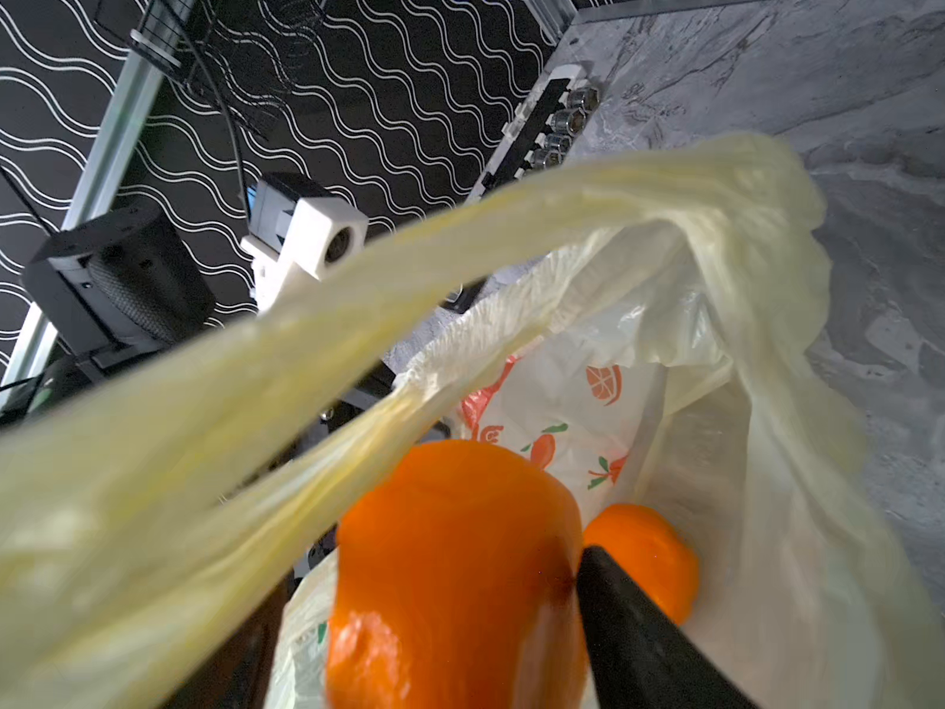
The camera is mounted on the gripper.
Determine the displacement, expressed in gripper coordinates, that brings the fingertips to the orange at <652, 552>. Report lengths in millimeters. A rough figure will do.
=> right by 129 mm, then down by 118 mm, then forward by 97 mm
